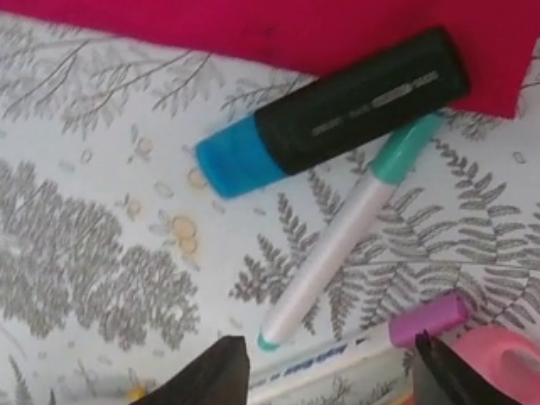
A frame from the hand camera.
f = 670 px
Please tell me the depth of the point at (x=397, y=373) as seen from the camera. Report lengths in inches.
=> 10.6
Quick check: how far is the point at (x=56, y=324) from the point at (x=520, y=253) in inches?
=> 8.8
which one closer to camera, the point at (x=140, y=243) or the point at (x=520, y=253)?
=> point at (x=520, y=253)
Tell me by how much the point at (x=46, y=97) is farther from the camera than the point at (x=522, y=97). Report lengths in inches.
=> 3.0
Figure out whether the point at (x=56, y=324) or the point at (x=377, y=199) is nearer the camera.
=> point at (x=377, y=199)
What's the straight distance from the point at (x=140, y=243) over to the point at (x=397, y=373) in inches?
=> 4.9
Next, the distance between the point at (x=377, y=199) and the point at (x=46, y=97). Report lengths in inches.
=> 5.9
